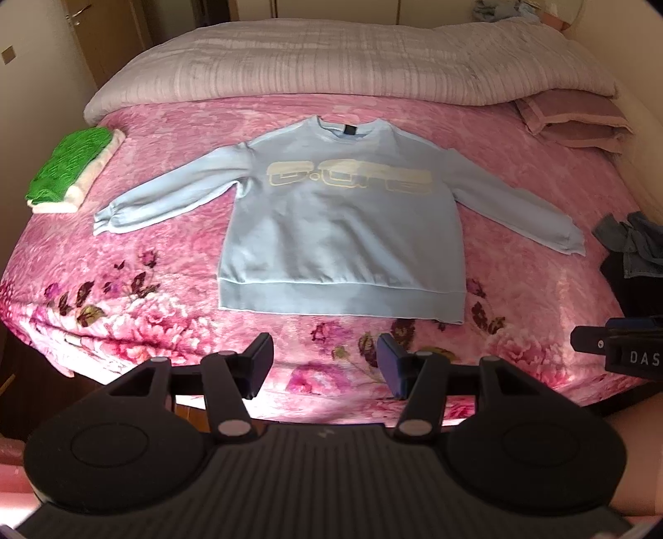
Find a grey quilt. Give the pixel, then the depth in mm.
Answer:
(332, 62), 794 mm

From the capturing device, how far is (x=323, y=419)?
1.464 feet

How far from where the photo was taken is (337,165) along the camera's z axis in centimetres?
68.1

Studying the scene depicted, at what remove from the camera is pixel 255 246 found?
55.2 centimetres

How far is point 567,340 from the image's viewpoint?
44.6cm

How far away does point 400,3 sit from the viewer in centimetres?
153.9

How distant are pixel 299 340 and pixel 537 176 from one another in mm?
770

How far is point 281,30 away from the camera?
0.964m

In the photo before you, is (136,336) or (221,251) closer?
(136,336)

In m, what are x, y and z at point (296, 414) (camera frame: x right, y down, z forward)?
(-0.046, 0.241, 0.446)

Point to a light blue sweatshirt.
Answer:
[340,232]

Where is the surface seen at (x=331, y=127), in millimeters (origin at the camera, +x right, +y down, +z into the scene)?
(17, -361, 765)

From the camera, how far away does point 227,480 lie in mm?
43

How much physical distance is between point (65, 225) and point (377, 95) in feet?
3.232

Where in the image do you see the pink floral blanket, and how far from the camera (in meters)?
(166, 265), 0.542 meters

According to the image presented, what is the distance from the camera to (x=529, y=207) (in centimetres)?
62.1

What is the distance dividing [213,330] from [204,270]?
0.121 metres

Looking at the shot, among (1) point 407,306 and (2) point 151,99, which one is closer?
(1) point 407,306

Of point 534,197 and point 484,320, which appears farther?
point 534,197

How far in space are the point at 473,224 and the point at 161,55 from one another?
3.996ft
